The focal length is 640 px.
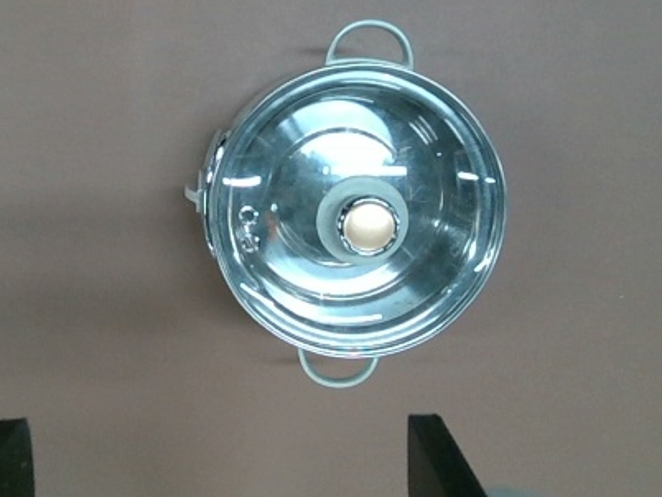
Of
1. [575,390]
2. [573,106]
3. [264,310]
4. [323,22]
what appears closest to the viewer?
[264,310]

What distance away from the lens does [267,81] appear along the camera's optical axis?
0.616 meters

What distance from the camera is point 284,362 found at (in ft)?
2.220

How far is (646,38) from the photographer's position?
65.2 cm

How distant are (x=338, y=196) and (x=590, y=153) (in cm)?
32.2

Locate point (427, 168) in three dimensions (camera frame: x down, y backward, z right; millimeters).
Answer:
(-73, -585, 86)

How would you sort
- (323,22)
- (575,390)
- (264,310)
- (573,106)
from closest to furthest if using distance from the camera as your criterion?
(264,310) < (323,22) < (573,106) < (575,390)

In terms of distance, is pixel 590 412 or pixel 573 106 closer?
pixel 573 106

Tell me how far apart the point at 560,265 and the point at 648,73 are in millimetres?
212

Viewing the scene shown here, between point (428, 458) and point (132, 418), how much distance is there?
1.962 feet

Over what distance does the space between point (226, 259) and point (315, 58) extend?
227 millimetres

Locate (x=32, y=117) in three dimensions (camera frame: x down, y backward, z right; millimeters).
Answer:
(-129, -595, -296)

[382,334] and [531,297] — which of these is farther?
[531,297]

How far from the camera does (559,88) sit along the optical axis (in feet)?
2.139

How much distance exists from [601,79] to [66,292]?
0.583 meters

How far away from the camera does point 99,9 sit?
58.3cm

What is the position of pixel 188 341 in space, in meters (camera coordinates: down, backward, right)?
(0.096, -0.660, -0.148)

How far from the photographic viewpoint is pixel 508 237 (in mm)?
678

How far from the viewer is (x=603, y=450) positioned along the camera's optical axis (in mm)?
738

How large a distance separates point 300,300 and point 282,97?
188mm

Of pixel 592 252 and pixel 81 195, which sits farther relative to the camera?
pixel 592 252

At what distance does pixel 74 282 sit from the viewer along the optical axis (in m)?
0.633

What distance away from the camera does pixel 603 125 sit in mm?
665
